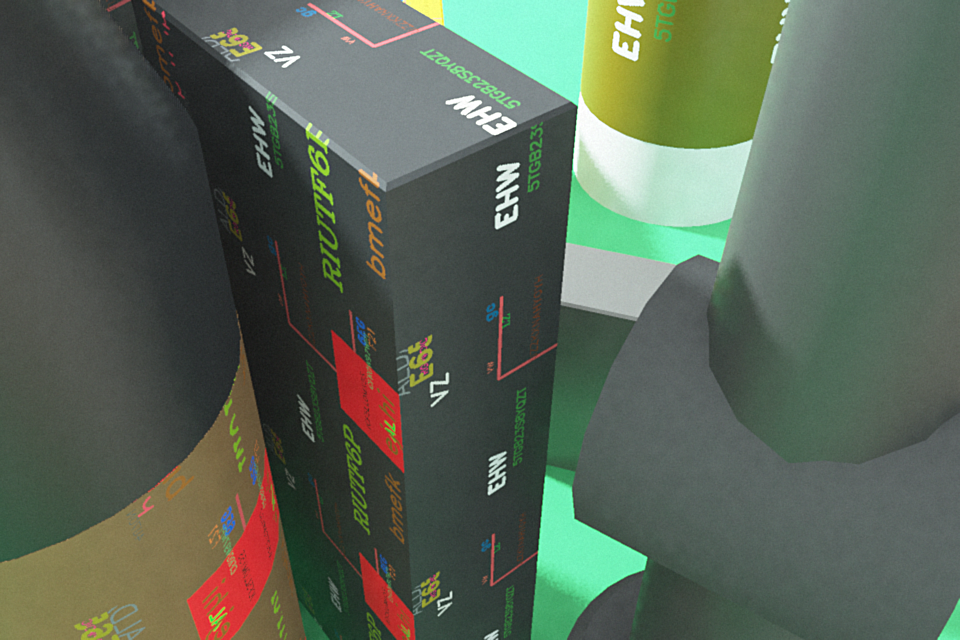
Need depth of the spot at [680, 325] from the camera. 16.8 cm
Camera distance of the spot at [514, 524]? 22.0 cm
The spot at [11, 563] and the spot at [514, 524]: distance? 11.3 cm
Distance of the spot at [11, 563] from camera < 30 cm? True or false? true
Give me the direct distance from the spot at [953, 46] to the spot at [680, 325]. 6.6 cm
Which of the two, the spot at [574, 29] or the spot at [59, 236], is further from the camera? the spot at [574, 29]
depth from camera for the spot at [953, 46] 11.4 cm
